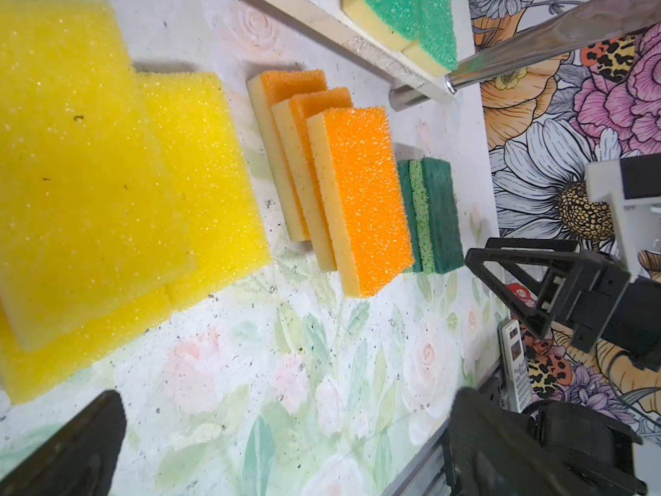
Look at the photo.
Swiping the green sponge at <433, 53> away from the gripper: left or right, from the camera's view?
right
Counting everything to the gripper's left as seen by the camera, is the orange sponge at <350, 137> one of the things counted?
no
